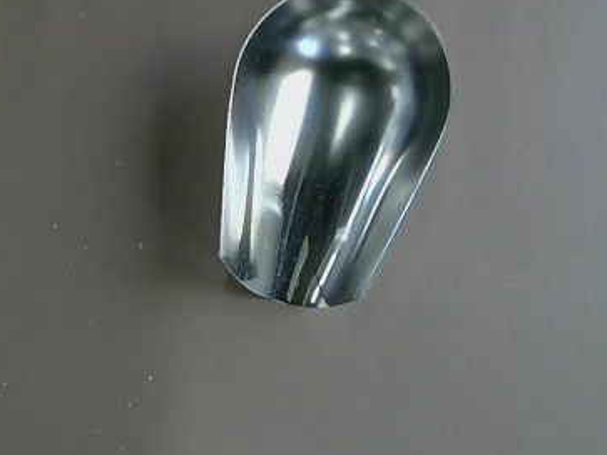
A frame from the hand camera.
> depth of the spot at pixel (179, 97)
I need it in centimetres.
~38.0 centimetres.
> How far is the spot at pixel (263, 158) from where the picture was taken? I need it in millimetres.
~356 millimetres.
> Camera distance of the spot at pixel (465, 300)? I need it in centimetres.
~37.7 centimetres.
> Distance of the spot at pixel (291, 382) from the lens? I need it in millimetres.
~370 millimetres.
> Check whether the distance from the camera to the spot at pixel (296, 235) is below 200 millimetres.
No.
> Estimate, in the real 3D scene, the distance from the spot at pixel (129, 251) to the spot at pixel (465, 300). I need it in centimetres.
~16.4 centimetres.
